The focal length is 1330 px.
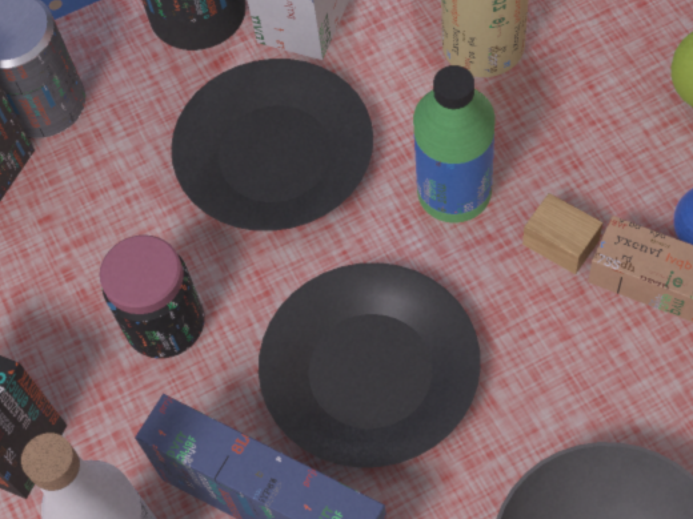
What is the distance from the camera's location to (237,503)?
0.938 metres

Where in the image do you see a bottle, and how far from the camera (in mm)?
(453,147), 994 mm

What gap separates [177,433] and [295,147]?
12.18 inches

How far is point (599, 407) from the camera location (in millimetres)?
1009

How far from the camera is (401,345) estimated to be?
1.041m

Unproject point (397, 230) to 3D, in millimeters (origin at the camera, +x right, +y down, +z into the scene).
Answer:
(42, -23, 1093)

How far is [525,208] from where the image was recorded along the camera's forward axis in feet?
3.588

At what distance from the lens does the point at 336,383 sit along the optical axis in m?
1.030

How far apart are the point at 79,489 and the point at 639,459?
0.394m

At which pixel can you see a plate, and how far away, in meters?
(272,144), 1.136 meters

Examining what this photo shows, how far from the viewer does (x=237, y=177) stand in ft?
3.685

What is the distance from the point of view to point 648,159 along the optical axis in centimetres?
110.6

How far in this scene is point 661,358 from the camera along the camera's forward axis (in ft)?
3.358

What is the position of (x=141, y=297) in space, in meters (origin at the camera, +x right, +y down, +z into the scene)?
(-0.148, 0.028, 0.974)
